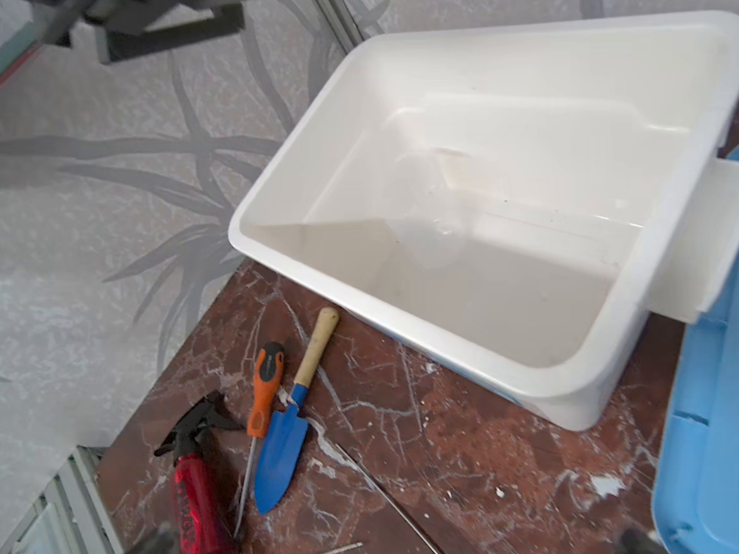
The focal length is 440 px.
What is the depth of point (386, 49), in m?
0.407
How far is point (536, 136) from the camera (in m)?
0.378
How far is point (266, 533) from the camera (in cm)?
42.9
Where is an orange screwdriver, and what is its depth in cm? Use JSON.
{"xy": [270, 361], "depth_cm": 49.6}
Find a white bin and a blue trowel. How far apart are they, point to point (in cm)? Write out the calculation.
White bin: pixel (497, 192), depth ≈ 47.6 cm
Blue trowel: pixel (286, 433), depth ≈ 45.9 cm
Gap in the image plane ≈ 33.1 cm
Depth gap = 47.6 − 45.9 = 1.7 cm
Distance = √(gap in the image plane² + depth gap²) = √(33.1² + 1.7²) = 33.1 cm
